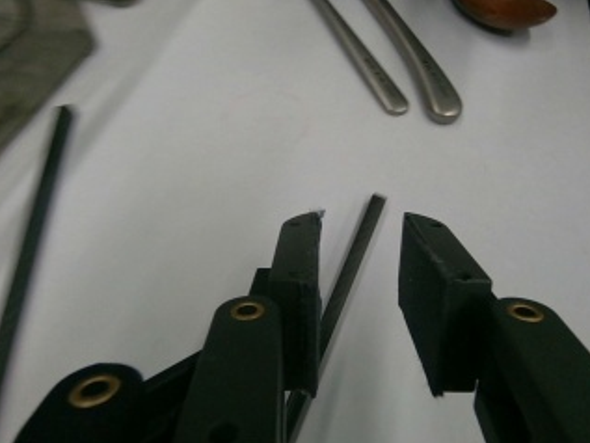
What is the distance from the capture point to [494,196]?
0.563ft

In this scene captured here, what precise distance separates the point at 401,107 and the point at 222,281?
0.119 m

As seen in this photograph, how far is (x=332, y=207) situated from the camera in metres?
0.169

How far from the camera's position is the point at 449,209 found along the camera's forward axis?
16.8cm

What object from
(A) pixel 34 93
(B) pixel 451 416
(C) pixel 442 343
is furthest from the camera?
(A) pixel 34 93

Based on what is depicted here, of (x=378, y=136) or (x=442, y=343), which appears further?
(x=378, y=136)

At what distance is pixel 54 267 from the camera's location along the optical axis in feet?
0.507

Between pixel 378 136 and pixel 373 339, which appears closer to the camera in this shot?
pixel 373 339

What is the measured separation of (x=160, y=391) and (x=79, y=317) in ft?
0.318

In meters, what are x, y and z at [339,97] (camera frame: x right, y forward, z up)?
(0.023, 0.201, 0.062)

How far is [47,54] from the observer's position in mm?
185

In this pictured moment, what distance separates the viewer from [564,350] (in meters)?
0.058

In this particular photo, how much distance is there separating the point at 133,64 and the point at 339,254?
14.6 centimetres

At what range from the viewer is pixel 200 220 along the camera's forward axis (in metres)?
0.165

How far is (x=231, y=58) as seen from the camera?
0.214 m

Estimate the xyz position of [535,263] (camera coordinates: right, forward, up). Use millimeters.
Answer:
(97, 155, -17)

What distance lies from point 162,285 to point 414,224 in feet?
0.322
